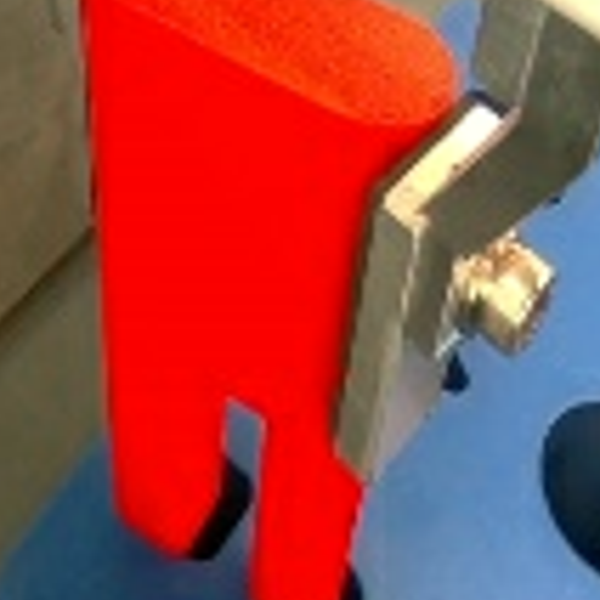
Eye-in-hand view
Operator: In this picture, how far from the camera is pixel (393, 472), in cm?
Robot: 21.5 centimeters or so.
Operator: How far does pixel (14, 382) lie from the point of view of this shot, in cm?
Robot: Roughly 27.5 centimeters from the viewpoint.
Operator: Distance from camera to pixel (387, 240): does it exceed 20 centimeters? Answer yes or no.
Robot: no
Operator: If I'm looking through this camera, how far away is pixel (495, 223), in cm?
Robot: 10.6 centimeters or so.
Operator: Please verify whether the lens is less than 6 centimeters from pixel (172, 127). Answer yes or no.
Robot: no
